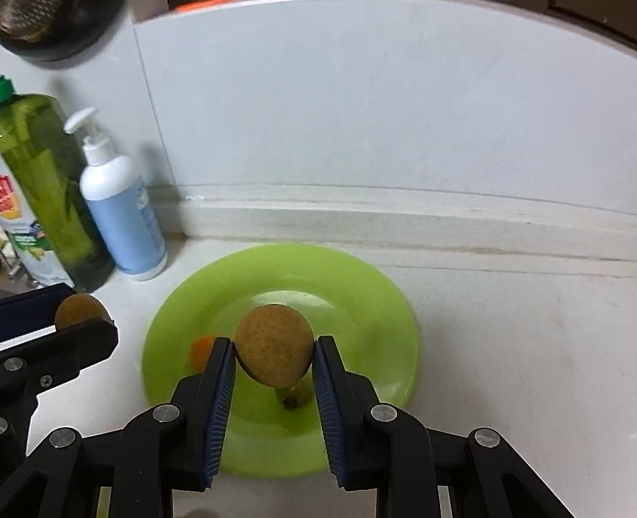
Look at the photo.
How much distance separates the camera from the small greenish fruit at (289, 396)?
8.9 in, roughly.
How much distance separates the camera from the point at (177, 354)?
10.5 in, roughly.
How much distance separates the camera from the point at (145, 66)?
10.7 in, roughly.
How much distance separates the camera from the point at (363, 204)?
14.1 in, roughly.
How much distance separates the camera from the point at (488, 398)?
9.5 in, roughly.
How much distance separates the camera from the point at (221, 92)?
11.5 in, roughly.
